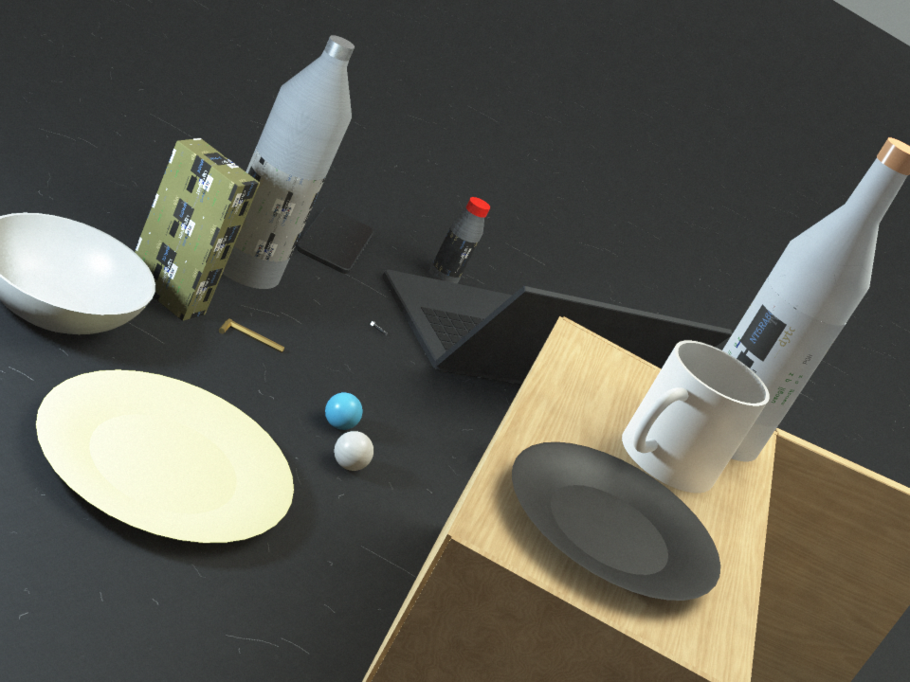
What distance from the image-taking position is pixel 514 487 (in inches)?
40.70

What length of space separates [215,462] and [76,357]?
7.41 inches

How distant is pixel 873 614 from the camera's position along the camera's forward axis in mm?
1427

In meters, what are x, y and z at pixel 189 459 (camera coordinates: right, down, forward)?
(-0.255, 0.114, 1.379)

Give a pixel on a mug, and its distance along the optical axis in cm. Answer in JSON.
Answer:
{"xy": [695, 417], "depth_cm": 114.3}

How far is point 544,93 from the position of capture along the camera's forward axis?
9.630 feet

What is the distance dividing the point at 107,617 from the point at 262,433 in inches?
12.71

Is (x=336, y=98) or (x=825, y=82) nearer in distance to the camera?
(x=336, y=98)

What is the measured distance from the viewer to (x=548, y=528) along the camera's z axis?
1.013m

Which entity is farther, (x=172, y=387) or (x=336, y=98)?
(x=336, y=98)

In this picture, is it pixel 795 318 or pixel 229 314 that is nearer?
pixel 795 318

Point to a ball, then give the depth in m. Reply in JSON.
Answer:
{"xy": [354, 451], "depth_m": 1.464}

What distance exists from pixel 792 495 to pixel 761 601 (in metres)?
0.127

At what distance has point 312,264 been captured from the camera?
1.844 metres

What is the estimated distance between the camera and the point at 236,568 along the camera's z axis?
1.282m

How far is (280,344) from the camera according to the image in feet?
5.387

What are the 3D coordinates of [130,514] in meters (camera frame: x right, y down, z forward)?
(-0.284, 0.152, 1.258)

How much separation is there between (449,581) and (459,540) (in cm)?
3.2

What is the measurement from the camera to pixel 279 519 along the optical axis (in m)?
1.338
